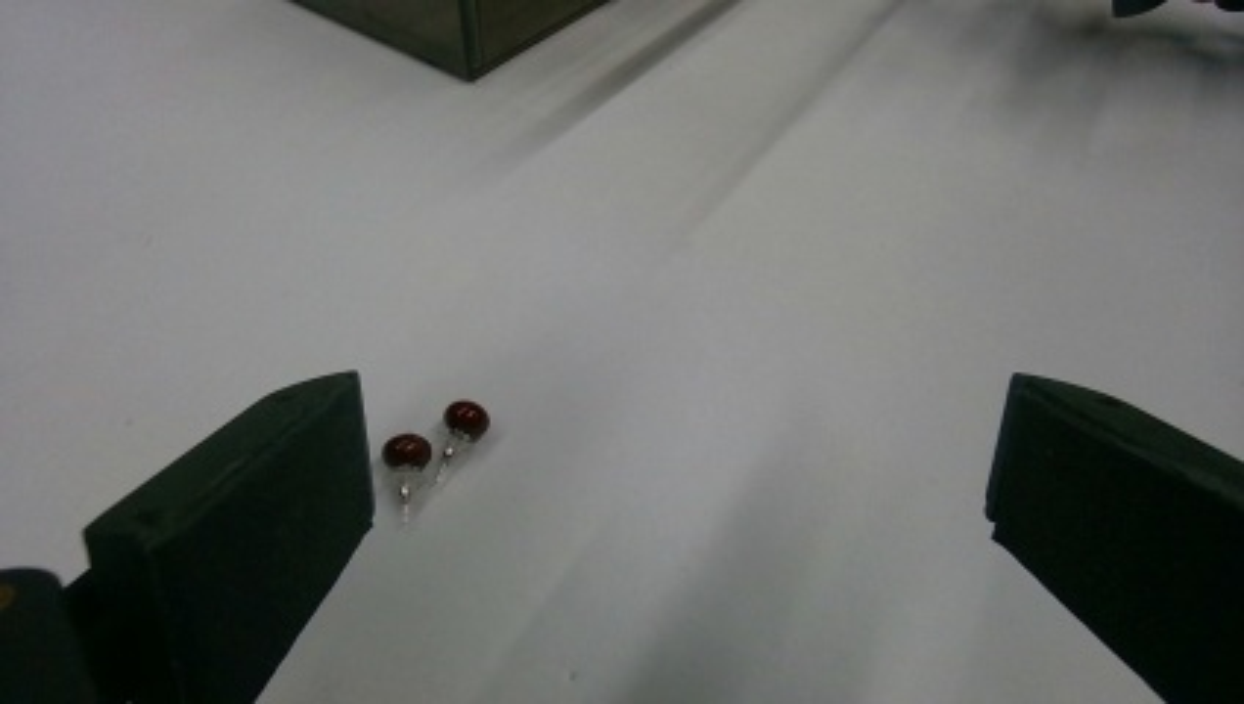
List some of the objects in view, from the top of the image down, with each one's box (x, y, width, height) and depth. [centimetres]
red bead earring: [437, 399, 53, 82], 16.3 cm
red bead earring: [381, 434, 50, 85], 15.3 cm

